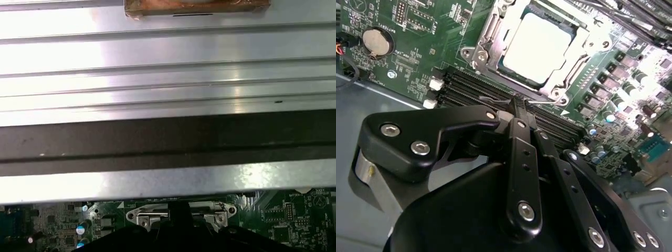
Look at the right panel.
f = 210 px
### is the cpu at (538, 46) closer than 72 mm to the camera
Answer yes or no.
No

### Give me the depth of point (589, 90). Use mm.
182 mm

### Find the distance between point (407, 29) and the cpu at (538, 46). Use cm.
10.2 cm

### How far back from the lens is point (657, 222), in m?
0.166 m

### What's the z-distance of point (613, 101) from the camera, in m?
0.186 m

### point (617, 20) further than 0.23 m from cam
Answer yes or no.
No

